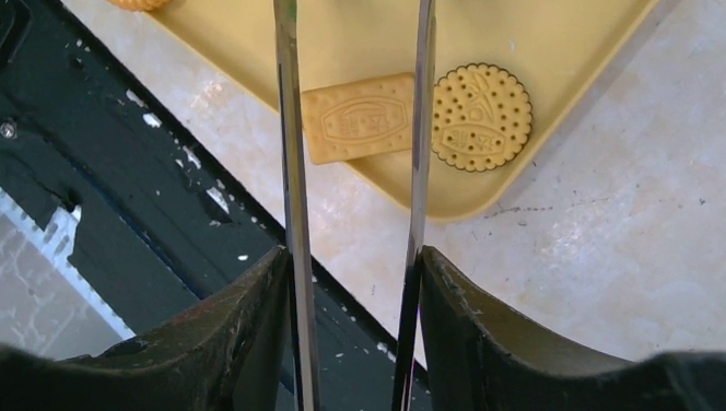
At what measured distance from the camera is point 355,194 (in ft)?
0.823

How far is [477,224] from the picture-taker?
23.8 centimetres

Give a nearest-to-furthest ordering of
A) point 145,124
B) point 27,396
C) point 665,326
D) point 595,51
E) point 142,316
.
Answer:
point 27,396, point 595,51, point 665,326, point 145,124, point 142,316

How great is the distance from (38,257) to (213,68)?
17.6 centimetres

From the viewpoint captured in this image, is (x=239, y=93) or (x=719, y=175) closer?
(x=719, y=175)

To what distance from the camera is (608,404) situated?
1.68 inches

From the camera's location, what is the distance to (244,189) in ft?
0.882

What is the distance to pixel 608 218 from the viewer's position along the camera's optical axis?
221 mm

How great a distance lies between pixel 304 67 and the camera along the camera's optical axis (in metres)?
0.240

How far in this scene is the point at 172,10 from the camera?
0.250 metres

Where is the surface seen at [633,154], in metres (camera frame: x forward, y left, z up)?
(0.213, -0.124, 0.023)

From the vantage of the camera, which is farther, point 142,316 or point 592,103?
point 142,316

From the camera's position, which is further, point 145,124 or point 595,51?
point 145,124

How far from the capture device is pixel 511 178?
21.6 cm

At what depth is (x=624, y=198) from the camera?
21.7 centimetres

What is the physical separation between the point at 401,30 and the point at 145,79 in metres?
0.150

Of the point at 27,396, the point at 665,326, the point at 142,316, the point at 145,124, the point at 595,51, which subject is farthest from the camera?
the point at 142,316

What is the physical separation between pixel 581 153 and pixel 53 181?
0.304m

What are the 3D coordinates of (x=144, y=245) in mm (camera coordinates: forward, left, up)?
(285, 131, -24)

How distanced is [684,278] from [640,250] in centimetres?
2.3

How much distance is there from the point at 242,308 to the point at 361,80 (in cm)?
15.2

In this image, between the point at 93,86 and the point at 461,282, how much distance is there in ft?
0.860

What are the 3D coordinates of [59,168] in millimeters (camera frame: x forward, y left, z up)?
(290, 187, 23)
